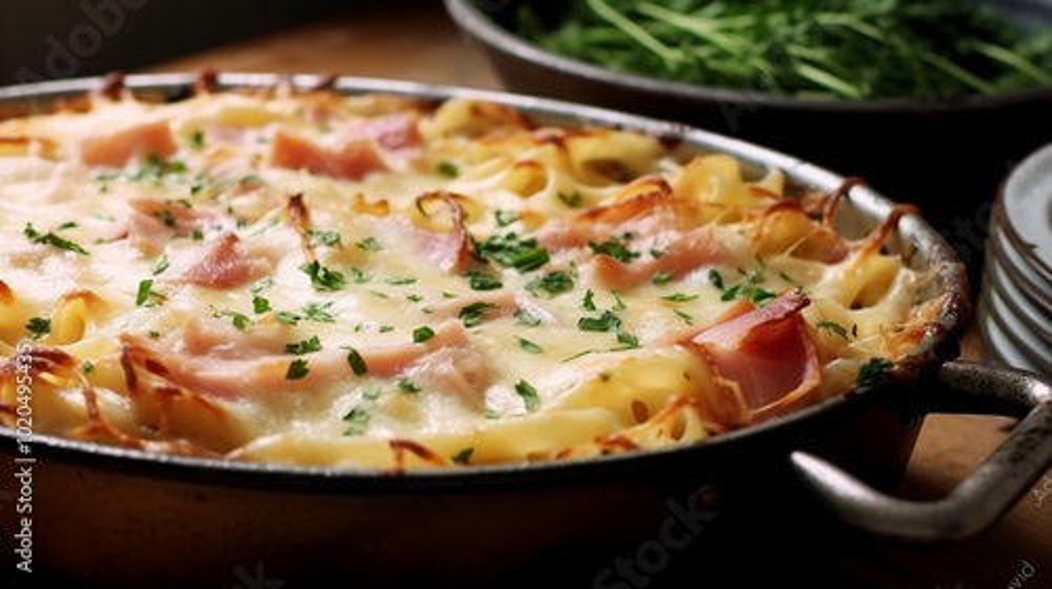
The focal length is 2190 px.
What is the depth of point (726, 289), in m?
0.552
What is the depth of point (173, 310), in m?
0.515
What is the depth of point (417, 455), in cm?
45.6
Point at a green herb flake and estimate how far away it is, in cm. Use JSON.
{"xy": [51, 240], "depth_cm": 55.2}
